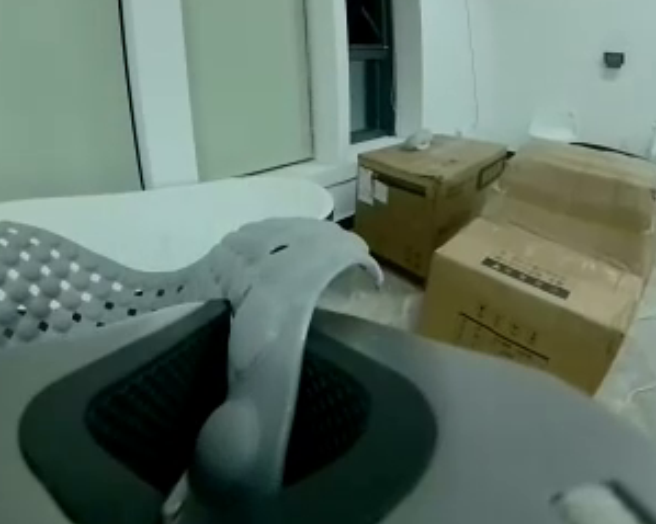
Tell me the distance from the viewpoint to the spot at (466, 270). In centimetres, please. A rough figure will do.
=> 93
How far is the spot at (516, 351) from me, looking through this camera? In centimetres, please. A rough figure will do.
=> 90
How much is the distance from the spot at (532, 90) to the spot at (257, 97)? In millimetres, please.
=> 2483
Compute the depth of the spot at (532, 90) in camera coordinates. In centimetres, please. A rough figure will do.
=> 251
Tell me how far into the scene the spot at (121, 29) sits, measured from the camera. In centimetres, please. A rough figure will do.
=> 88
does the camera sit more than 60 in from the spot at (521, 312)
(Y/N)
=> N
